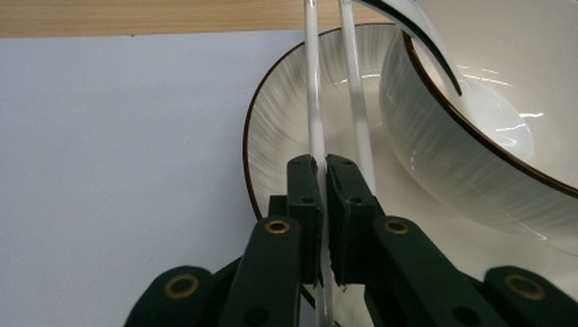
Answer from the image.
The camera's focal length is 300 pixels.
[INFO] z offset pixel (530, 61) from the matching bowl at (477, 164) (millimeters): 56
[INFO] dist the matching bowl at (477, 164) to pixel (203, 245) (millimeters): 107
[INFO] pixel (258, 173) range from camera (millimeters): 122
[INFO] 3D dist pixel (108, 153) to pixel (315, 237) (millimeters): 121
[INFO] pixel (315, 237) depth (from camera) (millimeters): 77
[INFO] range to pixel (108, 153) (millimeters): 146
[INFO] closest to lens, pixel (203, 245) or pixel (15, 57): pixel (203, 245)
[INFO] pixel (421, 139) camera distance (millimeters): 99
